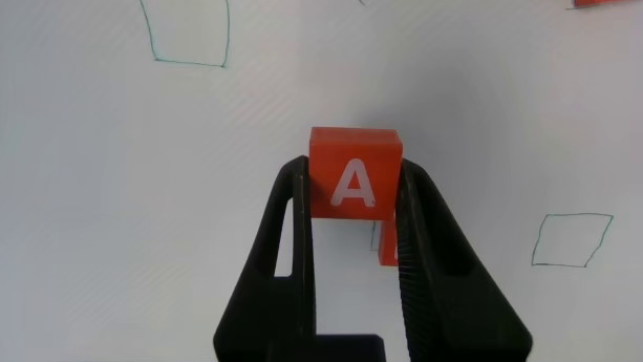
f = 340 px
[INFO] nearest to cam (the spot at pixel (x=185, y=249)|the block near (x=355, y=164)): the block near (x=355, y=164)
[INFO] range delta the spot at pixel (x=23, y=290) minus the spot at pixel (x=642, y=58): 3.0 inches
[INFO] the spot at pixel (x=217, y=216) camera range: 8.9 inches
[INFO] the spot at pixel (x=145, y=302) depth value: 10.0 inches
[INFO] the spot at pixel (x=28, y=77) depth value: 7.7 inches
